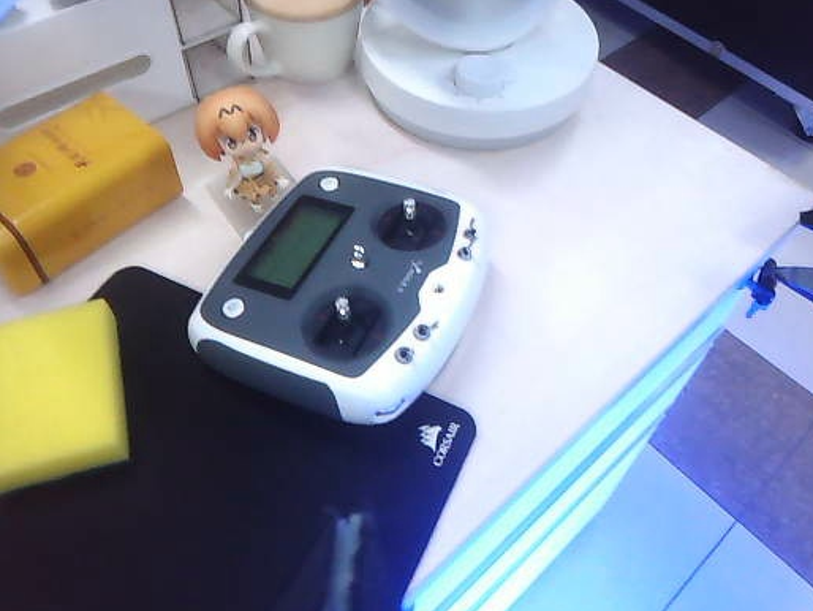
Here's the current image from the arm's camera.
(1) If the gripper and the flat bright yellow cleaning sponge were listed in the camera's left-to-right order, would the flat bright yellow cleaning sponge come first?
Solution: Yes.
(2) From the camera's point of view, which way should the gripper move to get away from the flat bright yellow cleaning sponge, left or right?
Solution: Right.
